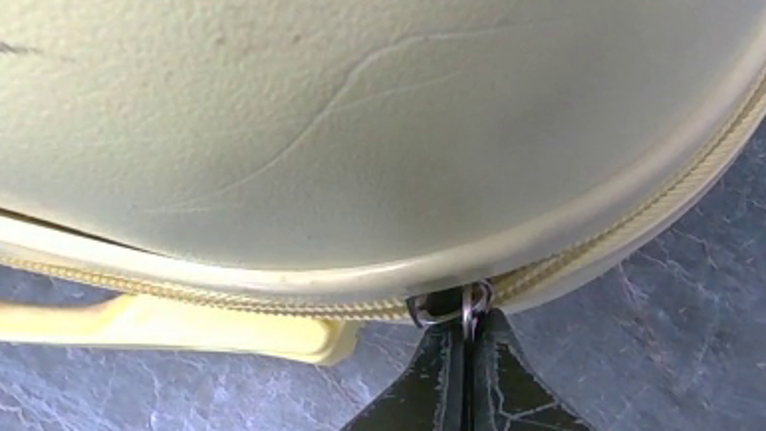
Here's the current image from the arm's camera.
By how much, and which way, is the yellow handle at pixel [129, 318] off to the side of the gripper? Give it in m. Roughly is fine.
Roughly 0.07 m to the left for the yellow handle at pixel [129, 318].

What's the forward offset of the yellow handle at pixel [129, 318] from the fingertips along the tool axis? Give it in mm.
That'd be 6 mm.

